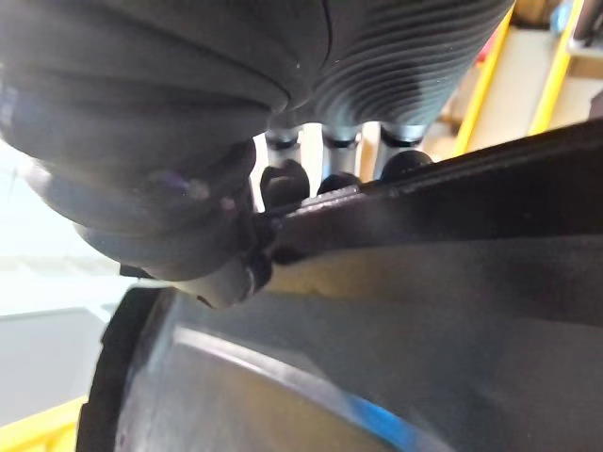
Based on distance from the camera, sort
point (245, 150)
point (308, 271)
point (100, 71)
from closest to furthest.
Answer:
point (100, 71)
point (245, 150)
point (308, 271)

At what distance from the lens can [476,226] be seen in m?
0.073

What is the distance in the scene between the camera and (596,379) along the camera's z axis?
60 millimetres

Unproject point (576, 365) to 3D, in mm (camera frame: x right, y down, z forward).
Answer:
(65, 30, 65)

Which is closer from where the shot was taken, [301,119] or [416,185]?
[416,185]

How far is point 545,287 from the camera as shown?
0.225 feet

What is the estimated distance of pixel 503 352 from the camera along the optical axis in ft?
0.246

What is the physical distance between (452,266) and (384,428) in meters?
0.064

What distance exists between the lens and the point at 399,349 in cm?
9.1

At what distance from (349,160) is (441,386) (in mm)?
94

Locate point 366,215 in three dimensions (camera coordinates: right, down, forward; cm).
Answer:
(2.0, -0.6, 7.7)

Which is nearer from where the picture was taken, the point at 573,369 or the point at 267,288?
the point at 573,369

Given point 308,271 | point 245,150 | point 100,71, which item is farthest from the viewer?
point 308,271

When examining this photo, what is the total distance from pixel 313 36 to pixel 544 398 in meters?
0.097

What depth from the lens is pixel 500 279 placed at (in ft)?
0.245

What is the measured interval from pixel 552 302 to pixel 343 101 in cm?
7.6

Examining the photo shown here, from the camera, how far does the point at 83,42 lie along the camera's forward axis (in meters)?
0.035

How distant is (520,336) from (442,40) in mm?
75

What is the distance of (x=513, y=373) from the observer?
7.3 centimetres

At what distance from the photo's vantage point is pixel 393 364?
3.76 inches

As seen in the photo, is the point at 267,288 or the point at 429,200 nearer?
the point at 429,200

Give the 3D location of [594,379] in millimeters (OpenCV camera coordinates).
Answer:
(66, 31, 61)
